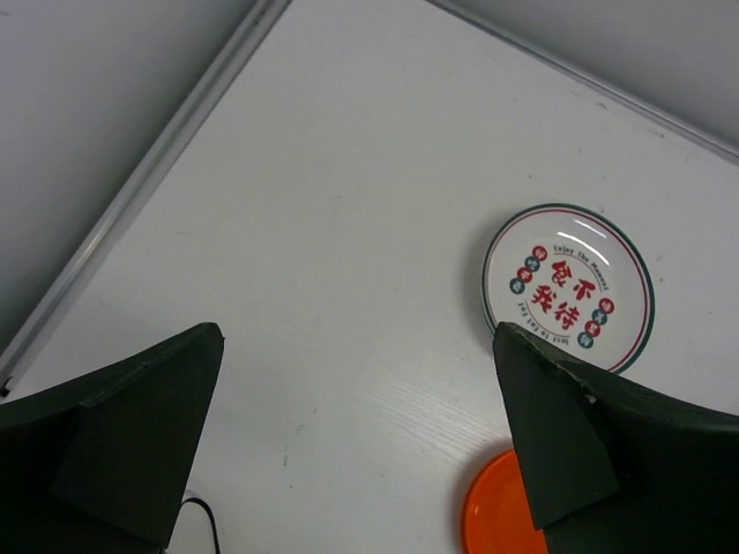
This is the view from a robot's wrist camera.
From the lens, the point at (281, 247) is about 48 centimetres away.
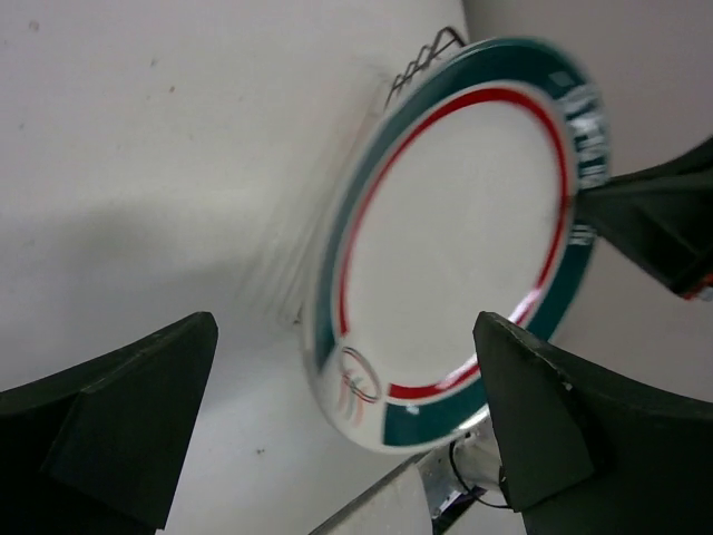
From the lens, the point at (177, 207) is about 40 centimetres away.
